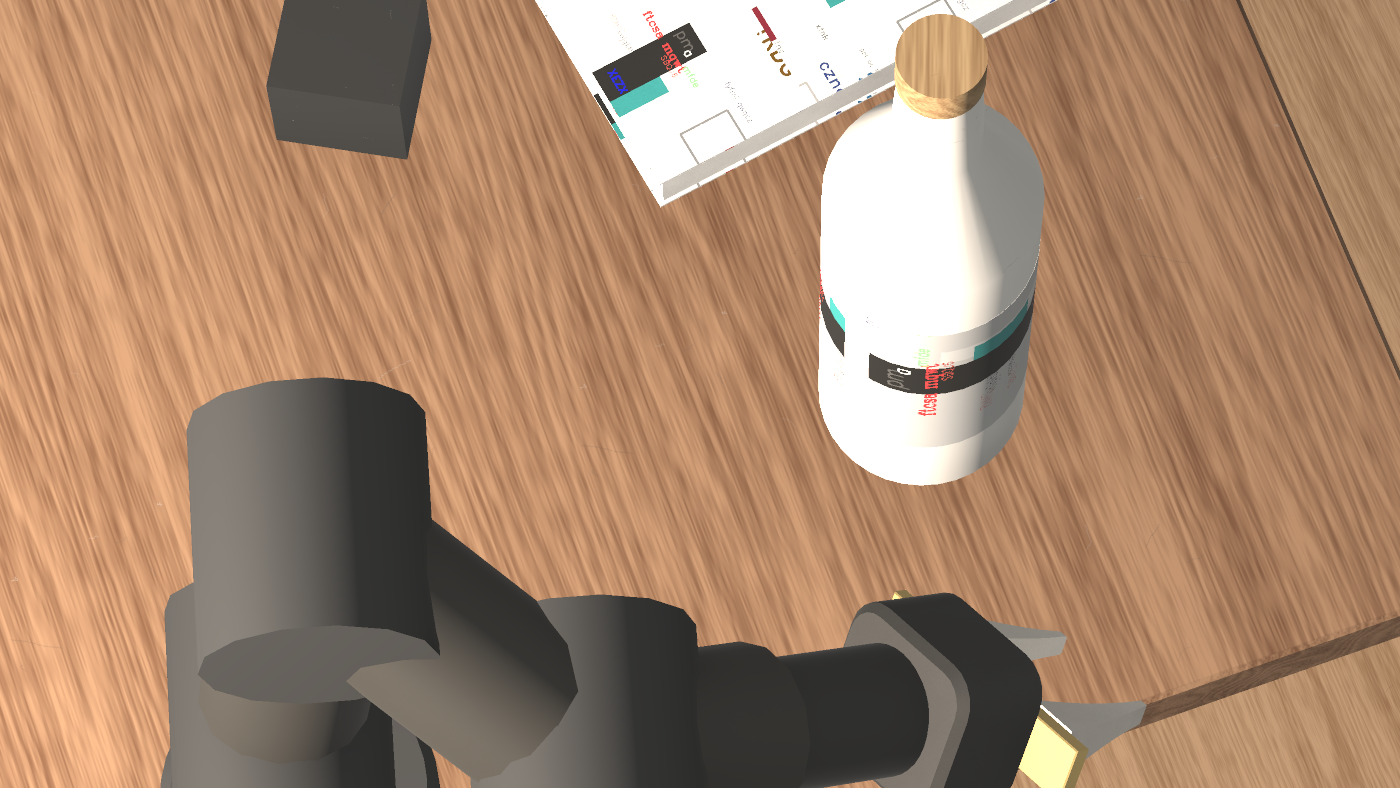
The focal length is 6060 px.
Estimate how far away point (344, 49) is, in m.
2.24
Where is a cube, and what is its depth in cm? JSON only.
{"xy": [349, 73], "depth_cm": 223.4}
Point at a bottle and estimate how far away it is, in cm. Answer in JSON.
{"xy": [928, 267], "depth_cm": 204.3}
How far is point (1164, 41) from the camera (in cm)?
229.0
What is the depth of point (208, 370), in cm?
224.7
